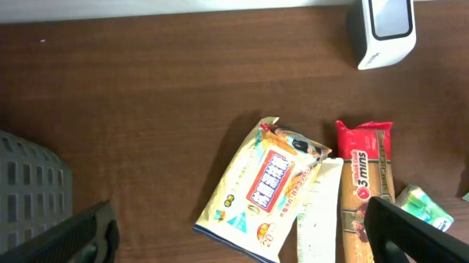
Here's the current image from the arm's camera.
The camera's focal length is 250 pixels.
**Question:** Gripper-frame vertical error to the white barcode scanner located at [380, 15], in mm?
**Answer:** 51 millimetres up.

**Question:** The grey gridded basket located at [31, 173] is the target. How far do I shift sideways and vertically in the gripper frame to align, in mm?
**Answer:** 253 millimetres to the left, then 114 millimetres down.

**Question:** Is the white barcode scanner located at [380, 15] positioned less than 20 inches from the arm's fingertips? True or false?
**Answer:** True.

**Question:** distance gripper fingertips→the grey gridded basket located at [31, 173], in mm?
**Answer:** 326 millimetres.

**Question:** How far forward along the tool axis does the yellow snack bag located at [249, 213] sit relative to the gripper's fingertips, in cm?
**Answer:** 20.4 centimetres.

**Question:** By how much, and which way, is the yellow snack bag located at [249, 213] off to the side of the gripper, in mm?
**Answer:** 10 millimetres to the right.

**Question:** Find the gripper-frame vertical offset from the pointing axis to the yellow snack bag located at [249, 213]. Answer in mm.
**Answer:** 209 millimetres down.

